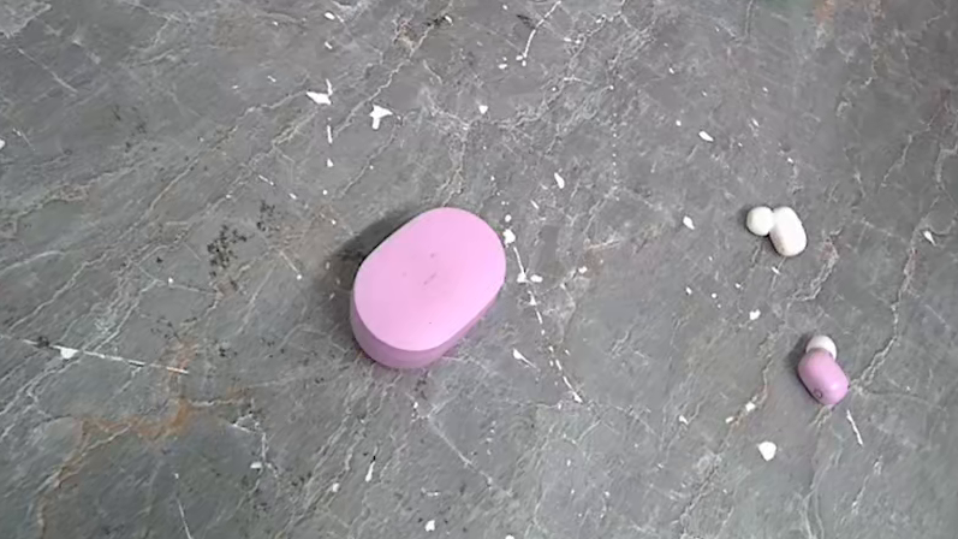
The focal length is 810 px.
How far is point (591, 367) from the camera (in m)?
0.314
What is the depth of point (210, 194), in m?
0.297
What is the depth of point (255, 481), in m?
0.256
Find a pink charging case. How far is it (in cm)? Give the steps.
Position in the image: (427, 285)
Endpoints: (363, 348), (487, 224)
Size in pixels = √((487 − 363)² + (348 − 224)²) = 175 px
Physical size ≈ 6.1 cm
Distance = focal length × physical size ÷ size in pixels = 810 × 6.1 ÷ 175 = 28.2 cm
